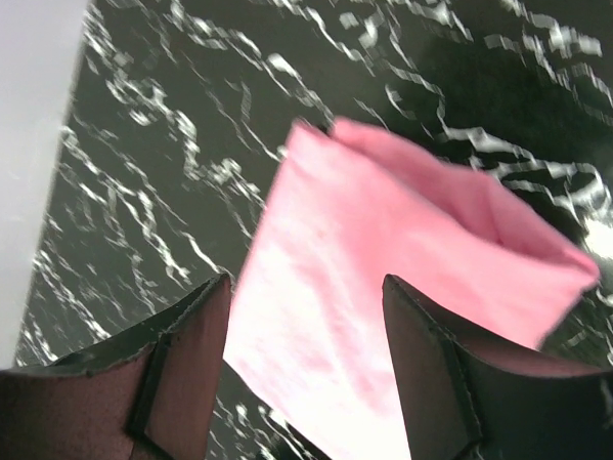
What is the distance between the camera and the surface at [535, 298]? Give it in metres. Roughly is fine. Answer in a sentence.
From the viewpoint of this photo, the surface at [535, 298] is 0.21 m away.

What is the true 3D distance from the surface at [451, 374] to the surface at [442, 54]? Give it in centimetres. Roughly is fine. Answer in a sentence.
The surface at [442, 54] lies at a distance from the surface at [451, 374] of about 23 cm.

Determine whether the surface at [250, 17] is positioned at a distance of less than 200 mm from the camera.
nope

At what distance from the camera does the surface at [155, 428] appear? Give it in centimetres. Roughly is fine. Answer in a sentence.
From the lens, the surface at [155, 428] is about 8 cm away.

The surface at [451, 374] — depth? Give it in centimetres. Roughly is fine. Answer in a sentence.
The camera sees the surface at [451, 374] at a depth of 8 cm.

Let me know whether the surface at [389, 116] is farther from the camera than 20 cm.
yep

